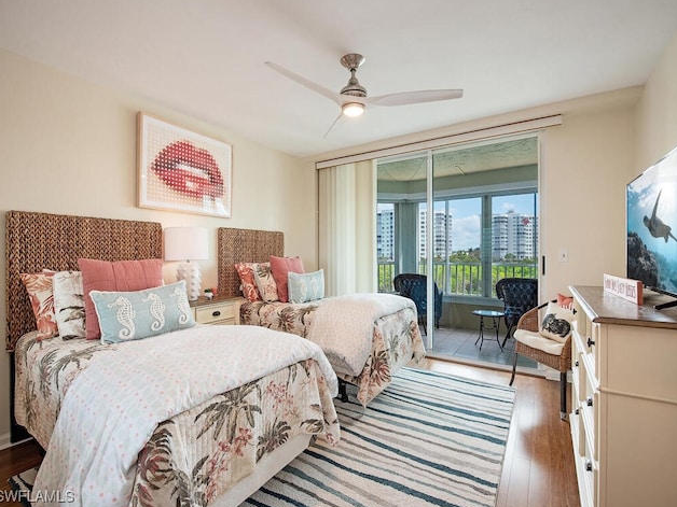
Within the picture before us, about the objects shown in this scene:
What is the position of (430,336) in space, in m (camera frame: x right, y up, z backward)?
(1.12, -1.01, -4.04)

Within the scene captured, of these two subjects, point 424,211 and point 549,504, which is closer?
point 549,504

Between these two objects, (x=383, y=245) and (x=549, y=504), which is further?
(x=383, y=245)

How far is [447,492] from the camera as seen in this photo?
1.75m

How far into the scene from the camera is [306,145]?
432 centimetres

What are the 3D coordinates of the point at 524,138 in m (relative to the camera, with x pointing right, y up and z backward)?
(1.94, 1.20, -3.46)

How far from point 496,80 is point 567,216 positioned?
1.49m

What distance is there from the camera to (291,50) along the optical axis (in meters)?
2.21

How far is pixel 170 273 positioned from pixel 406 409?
2.46 m

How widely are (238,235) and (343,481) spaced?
2777mm

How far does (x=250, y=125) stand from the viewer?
357cm

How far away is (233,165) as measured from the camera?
3.81 m

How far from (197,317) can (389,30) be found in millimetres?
2628

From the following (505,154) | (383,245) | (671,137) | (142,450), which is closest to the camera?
(142,450)

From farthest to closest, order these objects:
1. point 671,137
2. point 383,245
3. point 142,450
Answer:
point 383,245 > point 671,137 > point 142,450

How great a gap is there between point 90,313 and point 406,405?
2377mm

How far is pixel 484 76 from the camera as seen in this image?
8.53 ft

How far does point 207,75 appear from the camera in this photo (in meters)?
2.54

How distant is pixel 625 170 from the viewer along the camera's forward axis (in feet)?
9.74

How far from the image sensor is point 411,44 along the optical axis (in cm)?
217

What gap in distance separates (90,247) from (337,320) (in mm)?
2028

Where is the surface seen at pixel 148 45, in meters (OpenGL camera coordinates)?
(-1.24, 1.36, -2.16)
